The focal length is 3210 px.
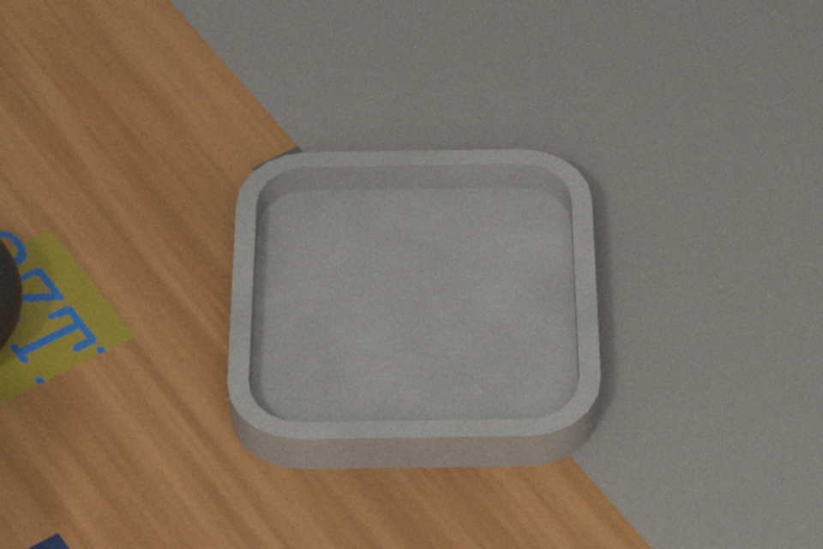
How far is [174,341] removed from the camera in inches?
33.92

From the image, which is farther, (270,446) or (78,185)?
(78,185)

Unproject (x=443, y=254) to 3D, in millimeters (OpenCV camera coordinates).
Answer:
(9, -5, 876)

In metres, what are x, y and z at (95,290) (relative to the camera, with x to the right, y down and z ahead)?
(-0.086, 0.004, 0.874)

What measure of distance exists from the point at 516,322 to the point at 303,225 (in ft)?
0.224

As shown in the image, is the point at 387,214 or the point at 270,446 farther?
the point at 387,214

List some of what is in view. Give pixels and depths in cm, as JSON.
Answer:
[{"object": "tray", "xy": [414, 310], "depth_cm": 86.3}]

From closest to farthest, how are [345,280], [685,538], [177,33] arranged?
1. [685,538]
2. [345,280]
3. [177,33]

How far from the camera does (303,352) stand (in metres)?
0.854

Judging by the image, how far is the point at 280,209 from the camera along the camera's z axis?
0.888 m

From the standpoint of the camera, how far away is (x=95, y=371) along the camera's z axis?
855 mm

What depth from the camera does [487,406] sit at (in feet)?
2.759

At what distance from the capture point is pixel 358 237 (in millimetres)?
881

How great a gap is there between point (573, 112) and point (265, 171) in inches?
3.68

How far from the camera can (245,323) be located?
2.784ft

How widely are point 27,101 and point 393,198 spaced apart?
11.3cm

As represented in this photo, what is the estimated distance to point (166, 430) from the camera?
84.2 centimetres

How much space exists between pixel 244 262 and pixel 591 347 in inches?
3.83
